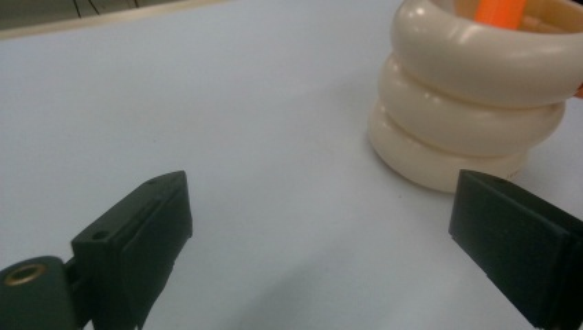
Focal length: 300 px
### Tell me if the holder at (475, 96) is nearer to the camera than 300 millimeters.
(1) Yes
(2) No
(1)

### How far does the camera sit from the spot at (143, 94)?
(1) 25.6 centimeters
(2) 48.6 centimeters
(1)

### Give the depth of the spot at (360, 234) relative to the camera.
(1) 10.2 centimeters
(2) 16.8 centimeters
(2)

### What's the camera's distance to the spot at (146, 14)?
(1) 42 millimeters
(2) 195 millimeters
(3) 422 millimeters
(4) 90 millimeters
(3)

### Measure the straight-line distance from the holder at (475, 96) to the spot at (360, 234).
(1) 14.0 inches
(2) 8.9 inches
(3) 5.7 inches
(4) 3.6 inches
(4)

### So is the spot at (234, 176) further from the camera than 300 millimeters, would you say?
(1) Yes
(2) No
(2)

